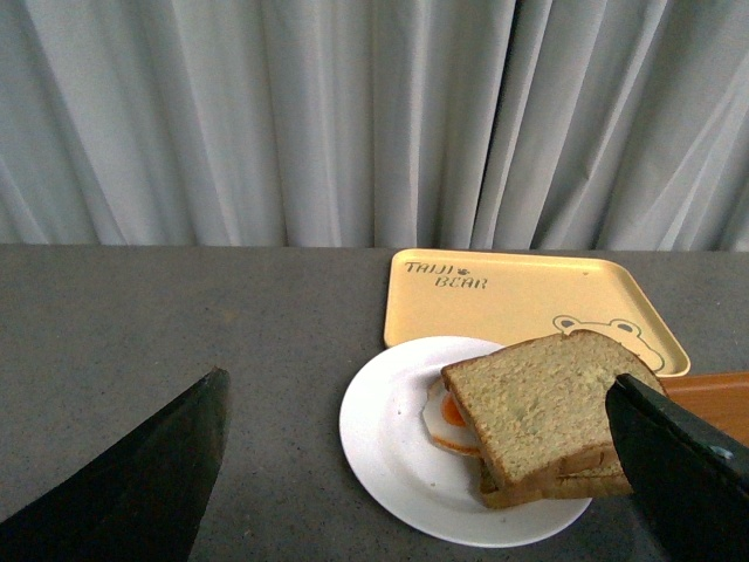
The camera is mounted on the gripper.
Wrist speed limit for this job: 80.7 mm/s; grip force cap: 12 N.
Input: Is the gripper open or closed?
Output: The gripper is open.
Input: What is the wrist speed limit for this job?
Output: The wrist speed limit is 80.7 mm/s.
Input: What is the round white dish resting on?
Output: The dark tabletop.
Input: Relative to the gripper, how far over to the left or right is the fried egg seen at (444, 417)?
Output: 1.9 inches to the right.
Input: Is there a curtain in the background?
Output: Yes, a grey one.
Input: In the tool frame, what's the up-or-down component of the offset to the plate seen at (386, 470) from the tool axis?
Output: Jog 8.9 inches down.
